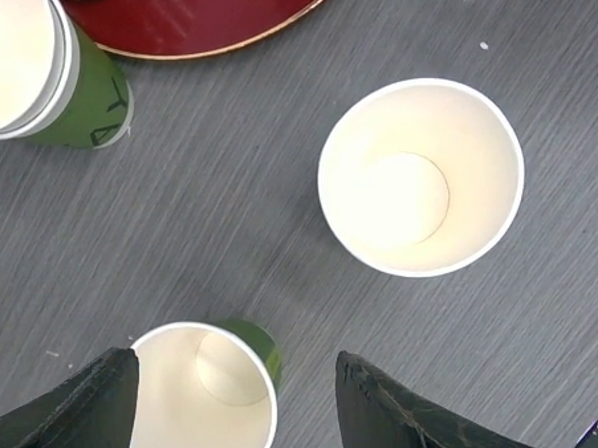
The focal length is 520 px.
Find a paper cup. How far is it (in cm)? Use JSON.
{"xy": [420, 163], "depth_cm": 32.7}
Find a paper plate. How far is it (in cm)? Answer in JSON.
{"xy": [155, 15], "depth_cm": 35.6}
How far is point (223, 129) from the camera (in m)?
0.359
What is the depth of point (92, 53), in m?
0.295
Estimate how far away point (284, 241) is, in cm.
35.7
